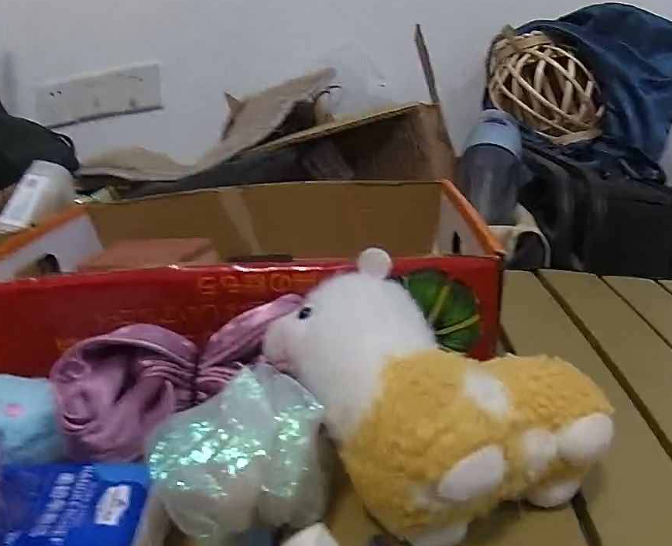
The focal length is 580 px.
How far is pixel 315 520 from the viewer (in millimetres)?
182

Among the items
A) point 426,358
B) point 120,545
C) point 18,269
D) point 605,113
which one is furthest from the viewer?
point 605,113

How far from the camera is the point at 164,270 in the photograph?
26.5 cm

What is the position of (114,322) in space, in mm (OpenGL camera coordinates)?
(-109, -21, -269)

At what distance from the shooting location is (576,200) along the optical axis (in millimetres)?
477

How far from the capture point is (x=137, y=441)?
0.207m

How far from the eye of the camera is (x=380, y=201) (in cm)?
46.8

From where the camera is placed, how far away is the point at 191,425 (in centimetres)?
18.2

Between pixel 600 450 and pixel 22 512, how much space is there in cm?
19.8

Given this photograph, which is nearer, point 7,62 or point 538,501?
point 538,501

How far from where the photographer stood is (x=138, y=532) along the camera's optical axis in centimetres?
15.9

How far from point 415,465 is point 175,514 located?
0.077 meters

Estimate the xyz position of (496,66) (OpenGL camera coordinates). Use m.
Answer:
(0.255, 0.346, -0.871)

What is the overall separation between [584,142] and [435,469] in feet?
2.571

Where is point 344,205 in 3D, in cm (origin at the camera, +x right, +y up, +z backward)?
(0.7, 5.5, -47.1)

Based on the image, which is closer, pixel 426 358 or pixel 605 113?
pixel 426 358

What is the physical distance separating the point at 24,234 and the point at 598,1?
1.007m

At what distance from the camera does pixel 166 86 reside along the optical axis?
3.259ft

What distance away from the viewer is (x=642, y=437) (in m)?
0.235

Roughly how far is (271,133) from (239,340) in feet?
1.440

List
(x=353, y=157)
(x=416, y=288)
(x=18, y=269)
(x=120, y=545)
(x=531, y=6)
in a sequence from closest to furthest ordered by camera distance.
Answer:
1. (x=120, y=545)
2. (x=416, y=288)
3. (x=18, y=269)
4. (x=353, y=157)
5. (x=531, y=6)

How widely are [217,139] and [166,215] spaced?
0.574m

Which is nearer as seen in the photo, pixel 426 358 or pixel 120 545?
pixel 120 545
